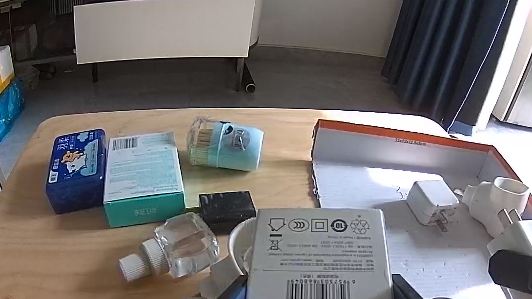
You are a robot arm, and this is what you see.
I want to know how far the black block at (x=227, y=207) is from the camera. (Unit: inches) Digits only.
11.4

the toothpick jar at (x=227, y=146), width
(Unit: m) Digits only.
0.045

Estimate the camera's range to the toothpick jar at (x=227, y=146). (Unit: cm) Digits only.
33.0

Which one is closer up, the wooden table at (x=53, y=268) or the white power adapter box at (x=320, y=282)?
white power adapter box

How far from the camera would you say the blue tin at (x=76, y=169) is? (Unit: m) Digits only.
0.268

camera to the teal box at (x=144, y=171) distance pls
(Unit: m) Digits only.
0.286

